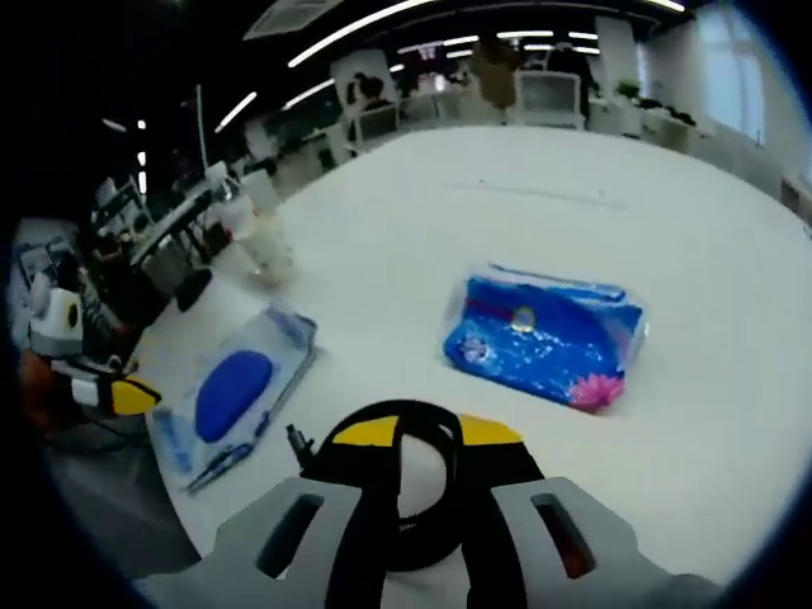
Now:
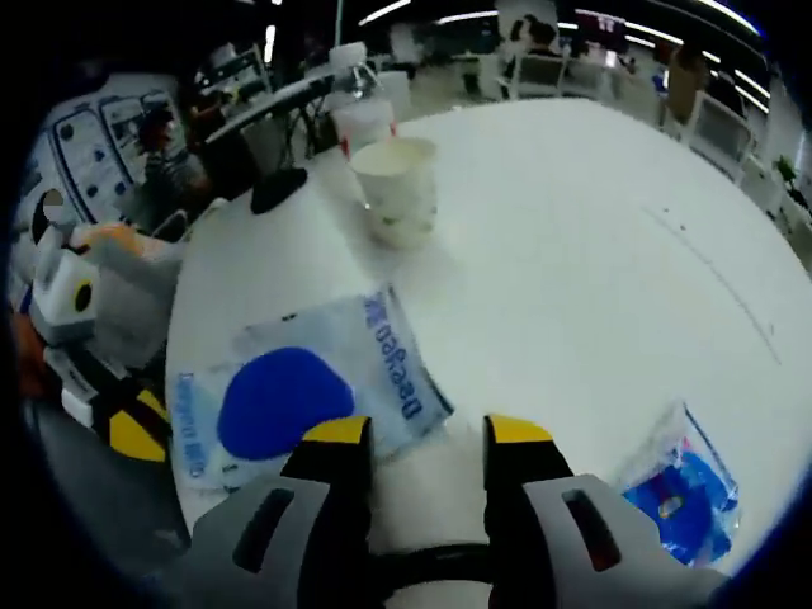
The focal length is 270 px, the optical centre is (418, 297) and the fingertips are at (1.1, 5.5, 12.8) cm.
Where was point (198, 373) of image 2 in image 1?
[175, 407]
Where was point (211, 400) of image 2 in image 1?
[186, 418]
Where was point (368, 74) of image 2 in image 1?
[232, 182]
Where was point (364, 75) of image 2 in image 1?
[229, 184]
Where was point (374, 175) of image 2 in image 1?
[246, 238]
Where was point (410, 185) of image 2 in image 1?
[267, 237]
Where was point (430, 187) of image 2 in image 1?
[280, 234]
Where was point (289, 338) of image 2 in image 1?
[228, 351]
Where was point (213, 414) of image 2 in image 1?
[190, 423]
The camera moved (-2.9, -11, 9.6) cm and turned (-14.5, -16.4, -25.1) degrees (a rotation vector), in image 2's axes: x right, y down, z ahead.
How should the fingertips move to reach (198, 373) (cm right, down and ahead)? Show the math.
Same point in image 1: (175, 407)
Lens distortion: too large to triangulate
Depth: about 16.2 cm
Right of the camera: about -18.4 cm
Down from the camera: about 6.4 cm
Offset = (right, down, depth) - fingertips = (-18.4, 6.4, 16.2) - (1.1, 5.5, 12.8) = (-19.5, 0.9, 3.4) cm
If I closed now, would that point be between the fingertips? no
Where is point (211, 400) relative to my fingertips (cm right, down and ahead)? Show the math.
Same point in image 1: (186, 418)
Lens distortion: too large to triangulate
Depth: about 15.3 cm
Right of the camera: about -16.3 cm
Down from the camera: about 8.1 cm
Offset = (right, down, depth) - fingertips = (-16.3, 8.1, 15.3) - (1.1, 5.5, 12.8) = (-17.4, 2.6, 2.5) cm
If I closed now, would that point be between the fingertips? no
